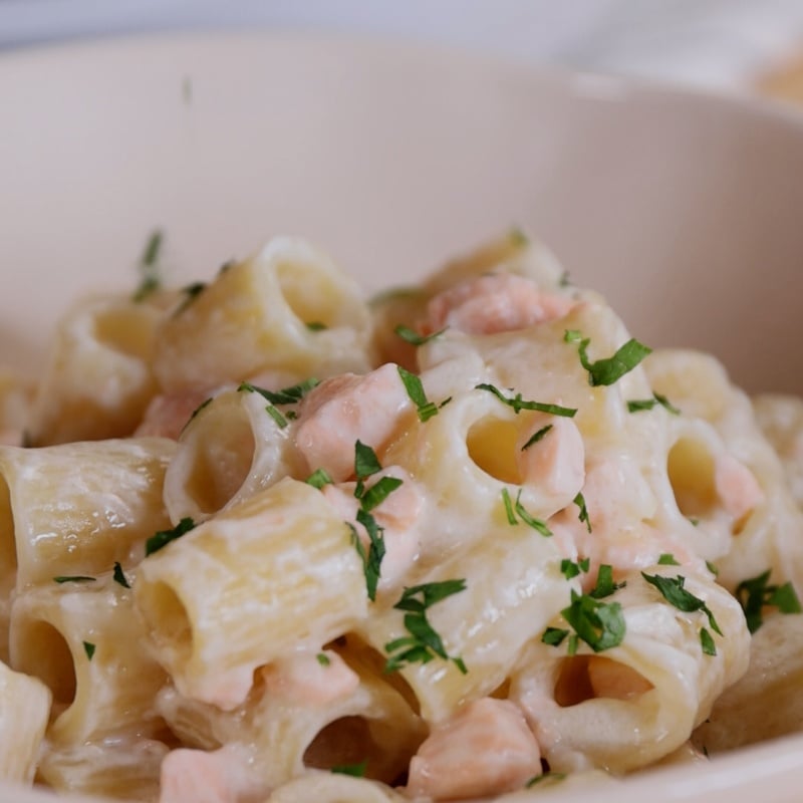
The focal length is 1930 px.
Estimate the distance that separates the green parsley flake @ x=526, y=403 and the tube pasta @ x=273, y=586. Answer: 51 mm
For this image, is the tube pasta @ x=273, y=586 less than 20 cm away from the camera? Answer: No
